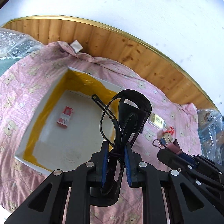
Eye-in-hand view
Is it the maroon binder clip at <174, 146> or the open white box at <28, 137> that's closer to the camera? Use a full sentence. Looking at the maroon binder clip at <174, 146> and the open white box at <28, 137>, what sits nearer the lens is the maroon binder clip.
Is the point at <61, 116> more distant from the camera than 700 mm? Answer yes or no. no
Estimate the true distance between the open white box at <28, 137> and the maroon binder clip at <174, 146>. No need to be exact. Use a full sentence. Measured point to point, the open white box at <28, 137> and the maroon binder clip at <174, 146> are 302 mm apart.
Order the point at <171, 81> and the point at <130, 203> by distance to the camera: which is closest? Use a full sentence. Between the point at <130, 203> and the point at <171, 81>, the nearer to the camera turns out to be the point at <130, 203>.
